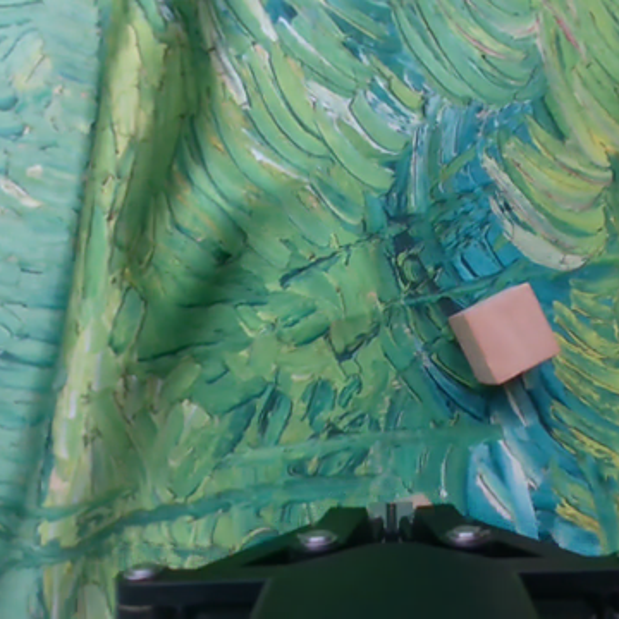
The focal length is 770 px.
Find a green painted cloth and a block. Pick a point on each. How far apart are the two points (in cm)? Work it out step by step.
Green painted cloth: at (196, 195), depth ≈ 30.8 cm
Block: at (501, 329), depth ≈ 29.9 cm
Gap in the image plane ≈ 13.1 cm
Depth gap = 30.8 - 29.9 = 0.9 cm
Distance = √(gap in the image plane² + depth gap²) = √(13.1² + 0.9²) = 13.1 cm
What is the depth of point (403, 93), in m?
0.324
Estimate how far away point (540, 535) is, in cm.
32.2
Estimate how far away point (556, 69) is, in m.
0.337
